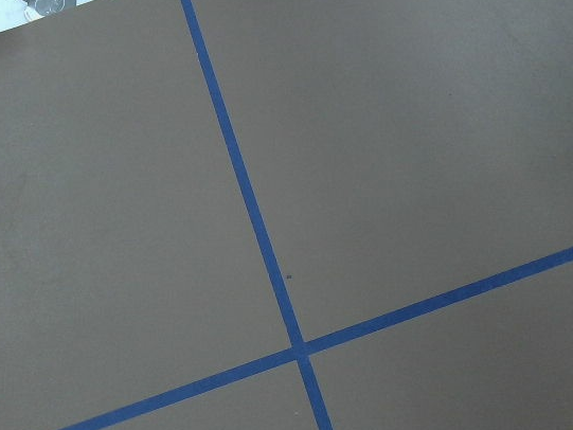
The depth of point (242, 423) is 38.5 centimetres.
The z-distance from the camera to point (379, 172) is 43.4 centimetres.
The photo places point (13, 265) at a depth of 44.0 centimetres.
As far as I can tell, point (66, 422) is 39.7 centimetres from the camera.
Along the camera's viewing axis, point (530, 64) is 45.0 centimetres out.
